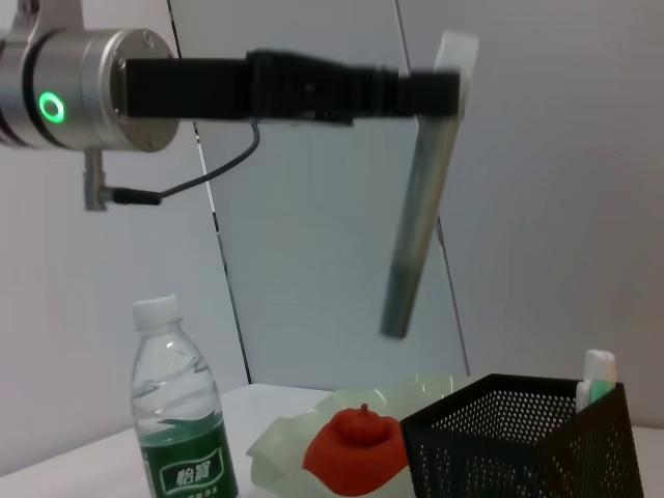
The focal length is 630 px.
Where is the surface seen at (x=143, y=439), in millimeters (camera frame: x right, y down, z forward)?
(-133, 129, 433)

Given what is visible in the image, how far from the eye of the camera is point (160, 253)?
2.854ft

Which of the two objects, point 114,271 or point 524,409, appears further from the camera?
point 114,271

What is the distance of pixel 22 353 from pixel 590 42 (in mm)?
692

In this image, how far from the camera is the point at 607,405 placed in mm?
273

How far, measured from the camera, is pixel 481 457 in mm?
253

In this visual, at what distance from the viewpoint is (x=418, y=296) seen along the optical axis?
66.2cm

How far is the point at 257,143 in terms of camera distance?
0.808 meters

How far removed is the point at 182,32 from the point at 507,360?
0.639m

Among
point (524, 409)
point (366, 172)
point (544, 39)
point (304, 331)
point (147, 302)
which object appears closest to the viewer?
point (524, 409)

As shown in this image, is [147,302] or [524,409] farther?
[147,302]

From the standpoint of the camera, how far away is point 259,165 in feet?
2.700

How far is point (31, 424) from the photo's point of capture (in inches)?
29.71

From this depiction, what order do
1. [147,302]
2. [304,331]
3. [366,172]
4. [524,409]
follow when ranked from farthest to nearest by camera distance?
[304,331]
[366,172]
[147,302]
[524,409]

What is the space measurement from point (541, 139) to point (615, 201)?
0.081 m

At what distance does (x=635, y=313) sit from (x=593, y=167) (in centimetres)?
12.1

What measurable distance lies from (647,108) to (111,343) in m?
0.669

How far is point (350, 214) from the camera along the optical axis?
714mm

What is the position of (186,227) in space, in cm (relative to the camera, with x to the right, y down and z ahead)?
(-21.7, -3.2, 89.6)

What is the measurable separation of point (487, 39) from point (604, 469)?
39.8 cm

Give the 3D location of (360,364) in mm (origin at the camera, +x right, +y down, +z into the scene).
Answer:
(26, 136, 747)

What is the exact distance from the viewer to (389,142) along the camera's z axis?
65.2 centimetres

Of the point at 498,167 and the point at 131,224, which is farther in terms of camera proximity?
the point at 131,224
